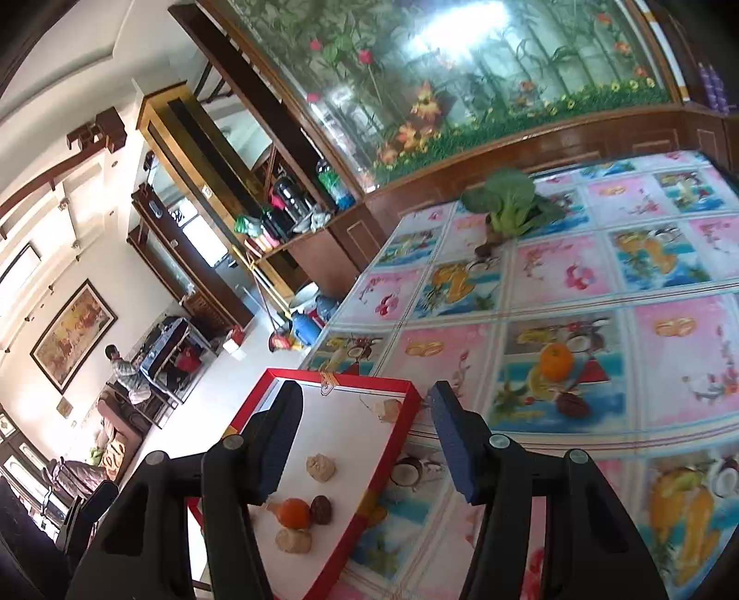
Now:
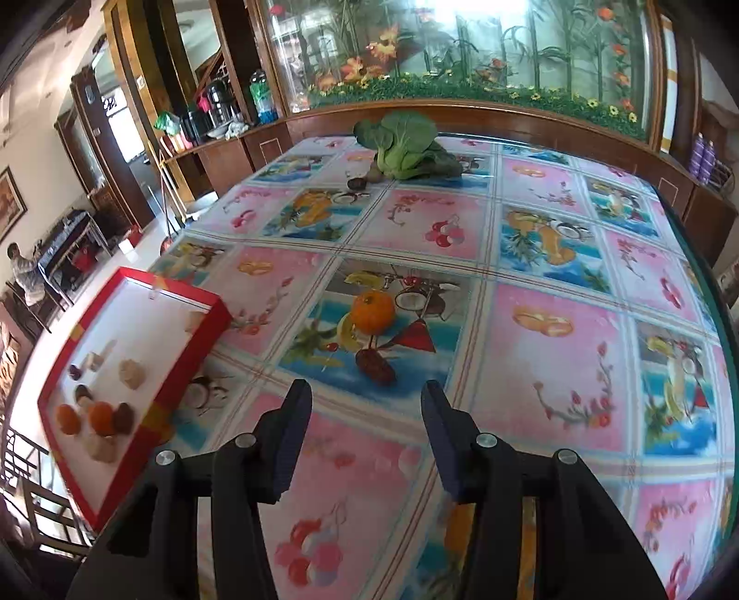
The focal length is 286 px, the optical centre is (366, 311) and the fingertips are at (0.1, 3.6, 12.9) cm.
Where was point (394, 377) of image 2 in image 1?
[588, 409]
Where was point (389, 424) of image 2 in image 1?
[594, 447]
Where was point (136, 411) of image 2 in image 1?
[335, 502]
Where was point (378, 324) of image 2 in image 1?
[565, 370]
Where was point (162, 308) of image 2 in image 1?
[337, 402]
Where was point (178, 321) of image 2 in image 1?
[365, 412]
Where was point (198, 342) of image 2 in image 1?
[400, 427]
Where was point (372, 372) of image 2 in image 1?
[571, 410]
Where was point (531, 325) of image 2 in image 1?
[668, 332]
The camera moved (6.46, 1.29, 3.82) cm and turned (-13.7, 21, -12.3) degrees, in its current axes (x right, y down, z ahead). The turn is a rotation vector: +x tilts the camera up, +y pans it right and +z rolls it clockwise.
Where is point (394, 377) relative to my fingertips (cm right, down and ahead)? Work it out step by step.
In image 1: (588, 409)
Lens distortion: too large to triangulate
Depth by eye ≈ 17.6 cm
Right of the camera = (x − centre x) × depth ÷ focal length = (394 − 366) × 17.6 ÷ 286 = 1.7 cm
Down from the camera = (y − centre y) × depth ÷ focal length = (377 − 311) × 17.6 ÷ 286 = 4.1 cm
From the fingertips = (right, down, depth) − fingertips = (1.7, 4.1, 17.6) − (0.1, 3.6, 12.9) = (1.6, 0.5, 4.7) cm
Between the fingers? no
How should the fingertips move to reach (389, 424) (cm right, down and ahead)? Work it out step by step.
In image 1: (594, 447)
Lens distortion: too large to triangulate
Depth by eye ≈ 16.3 cm
Right of the camera ≈ 1.4 cm
Down from the camera ≈ 6.8 cm
From the fingertips = (right, down, depth) − fingertips = (1.4, 6.8, 16.3) − (0.1, 3.6, 12.9) = (1.3, 3.2, 3.4) cm
Between the fingers? no
